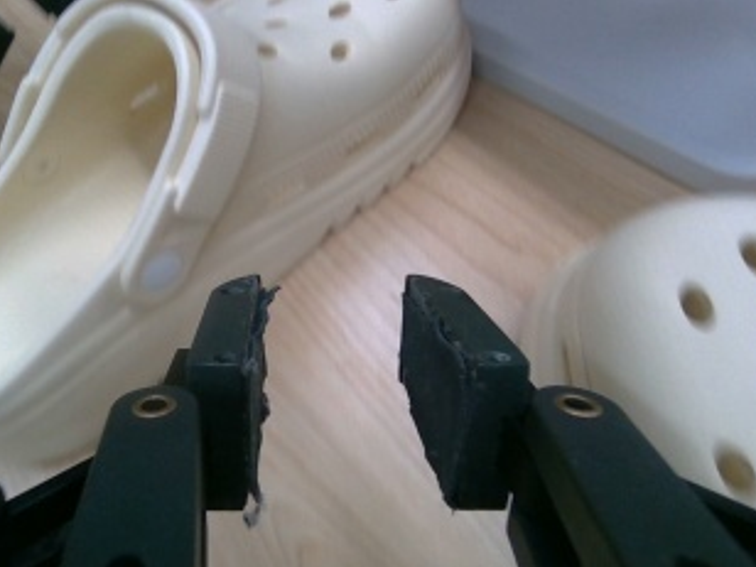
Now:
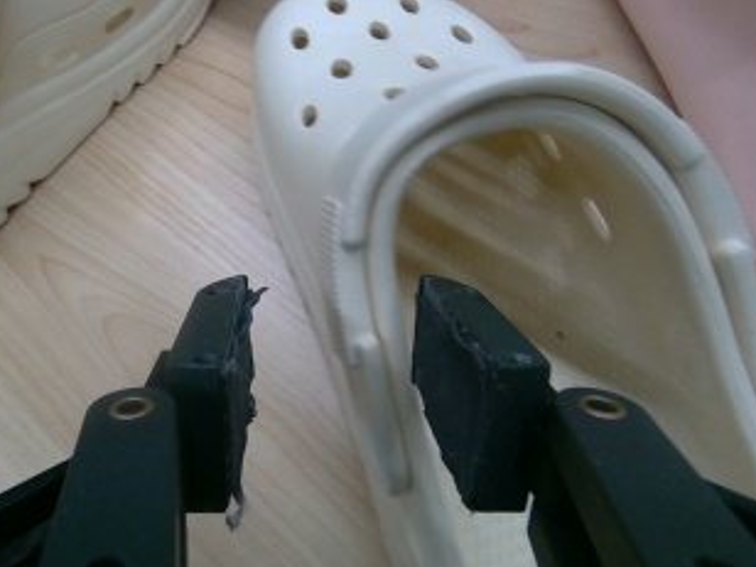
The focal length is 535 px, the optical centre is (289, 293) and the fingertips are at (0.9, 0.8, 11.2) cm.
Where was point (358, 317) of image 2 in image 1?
out of view
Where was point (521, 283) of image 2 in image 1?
out of view
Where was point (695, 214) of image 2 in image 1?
out of view
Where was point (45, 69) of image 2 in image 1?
[267, 204]
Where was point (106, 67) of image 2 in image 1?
[334, 193]
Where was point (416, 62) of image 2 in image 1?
out of view
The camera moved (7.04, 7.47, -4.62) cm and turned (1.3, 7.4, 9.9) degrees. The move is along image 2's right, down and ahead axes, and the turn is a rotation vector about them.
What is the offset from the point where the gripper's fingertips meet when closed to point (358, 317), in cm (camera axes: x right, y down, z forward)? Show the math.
Match in image 1: out of view, so can't triangulate
Depth ≈ 11.2 cm
Right of the camera = (x − centre x) × depth / focal length = (358 − 289) × 11.2 / 535 = 1.4 cm
Down from the camera = (y − centre y) × depth / focal length = (317 − 293) × 11.2 / 535 = 0.5 cm
From the fingertips = (right, down, depth) − fingertips = (1.4, 0.5, 11.2) − (0.9, 0.8, 11.2) = (0.5, -0.3, 0.0) cm
Between the fingers? yes
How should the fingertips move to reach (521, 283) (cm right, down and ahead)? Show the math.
Match in image 1: out of view, so can't triangulate
Depth ≈ 18.0 cm
Right of the camera = (x − centre x) × depth / focal length = (521 − 289) × 18.0 / 535 = 7.8 cm
Down from the camera = (y − centre y) × depth / focal length = (283 − 293) × 18.0 / 535 = -0.3 cm
From the fingertips = (right, down, depth) − fingertips = (7.8, -0.3, 18.0) − (0.9, 0.8, 11.2) = (6.9, -1.1, 6.8) cm
Between the fingers? no
